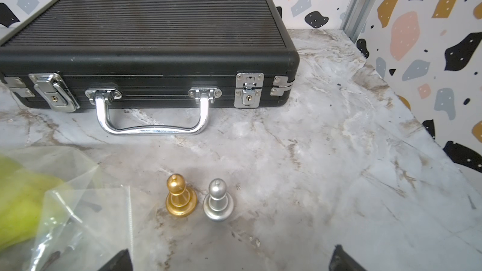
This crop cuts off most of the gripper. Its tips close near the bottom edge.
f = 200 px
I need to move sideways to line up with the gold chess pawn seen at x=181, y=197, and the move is 3.9 cm left.
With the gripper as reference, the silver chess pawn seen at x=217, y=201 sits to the left.
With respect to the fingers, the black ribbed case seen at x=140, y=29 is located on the left.
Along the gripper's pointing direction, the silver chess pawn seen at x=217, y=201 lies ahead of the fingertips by 5.5 cm.
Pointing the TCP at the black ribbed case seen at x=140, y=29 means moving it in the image up.
